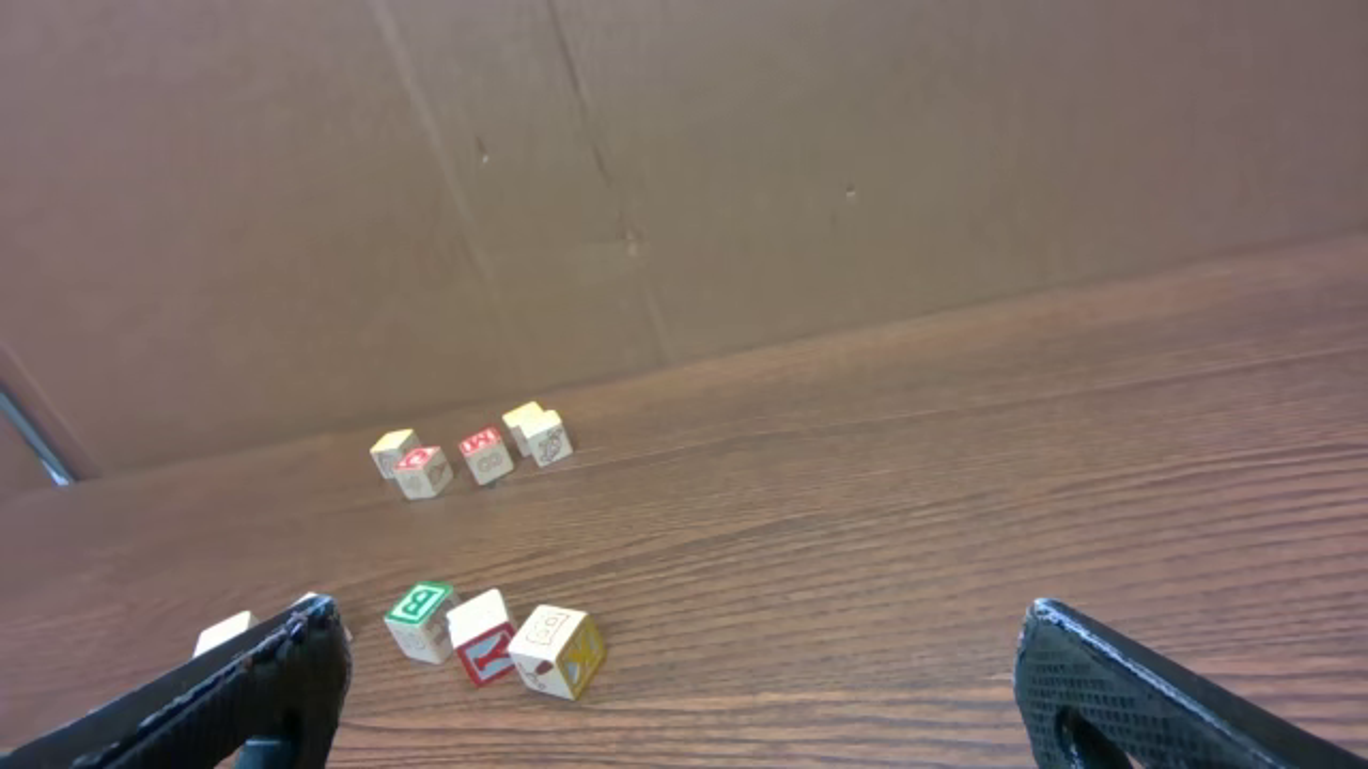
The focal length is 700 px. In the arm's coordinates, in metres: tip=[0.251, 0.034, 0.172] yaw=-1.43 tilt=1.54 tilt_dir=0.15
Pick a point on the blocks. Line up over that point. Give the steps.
Blocks: pixel (482, 637)
Going straight down, the gripper lands: below the picture
Offset right in the picture ≈ -0.150 m
Offset up in the picture ≈ 0.185 m
Picture right, in the arm's axes = (cos(yaw), sin(yaw)) = (cos(-1.43), sin(-1.43)) = (0.140, -0.990)
Picture up, in the arm's axes = (-sin(yaw), cos(yaw)) = (0.990, 0.140)
Move = offset right × picture right + offset up × picture up = -0.150 × (0.140, -0.990) + 0.185 × (0.990, 0.140) = (0.162, 0.174) m
Target = tip + move = (0.251, 0.034) + (0.162, 0.174) = (0.413, 0.208) m
Distance to move = √(0.162² + 0.174²) = 0.238 m
Lined up before the move (within 0.02 m)? 0.238 ≥ 0.02, so no
